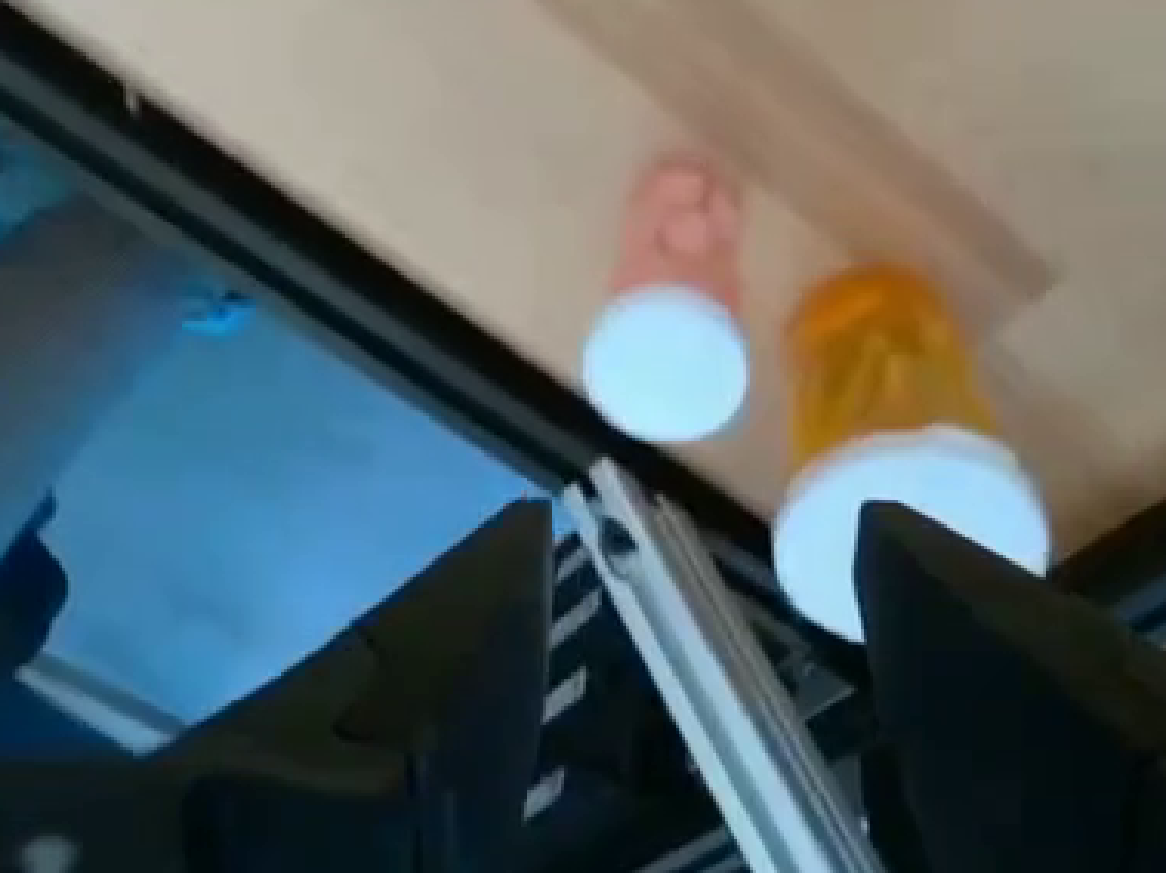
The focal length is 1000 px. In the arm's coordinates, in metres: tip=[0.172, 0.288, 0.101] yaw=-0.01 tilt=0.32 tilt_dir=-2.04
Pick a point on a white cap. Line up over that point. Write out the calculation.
White cap: pixel (664, 347)
Where the gripper would land: (764, 119)
Offset right in the image ≈ -0.012 m
Offset up in the image ≈ -0.011 m
Image right, in the arm's axes = (cos(yaw), sin(yaw)) = (cos(-0.01), sin(-0.01)) = (1.000, -0.010)
Image up, in the arm's axes = (-sin(yaw), cos(yaw)) = (0.010, 1.000)
Move = offset right * image right + offset up * image up = -0.012 * (1.000, -0.010) + (-0.011) * (0.010, 1.000) = (-0.012, -0.011) m
Goal = tip + move = (0.172, 0.288) + (-0.012, -0.011) = (0.160, 0.277) m
Length of the move = sqrt((-0.012)^2 + (-0.011)^2) = 0.016 m
Lined up before moving (within 0.02 m)? 0.016 < 0.02, so yes
